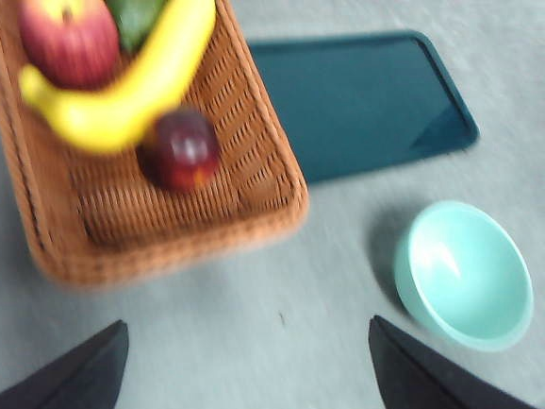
In this wrist-camera shot, is the bowl at column 462, row 278 to the right or the left of the yellow curved banana? right
Picture the gripper moving 500 mm forward the way it points: would its fingertips end up past the yellow curved banana? Reply YES or NO. YES
which side of the image does the brown woven wicker basket at column 102, row 227 need to move toward to line up with the gripper? right
Which direction, right or left, gets the brighter red round fruit at column 70, row 40 over to the bowl at column 462, row 278? right
In the displayed image, does the brighter red round fruit at column 70, row 40 lie down or up relative to the brown woven wicker basket at column 102, row 227? up
Relative to the photo, should the brighter red round fruit at column 70, row 40 be pushed down or up so it arrives at the yellow curved banana? down
Which direction on screen, down or up, brings the brighter red round fruit at column 70, row 40 to the bowl at column 462, row 278? down
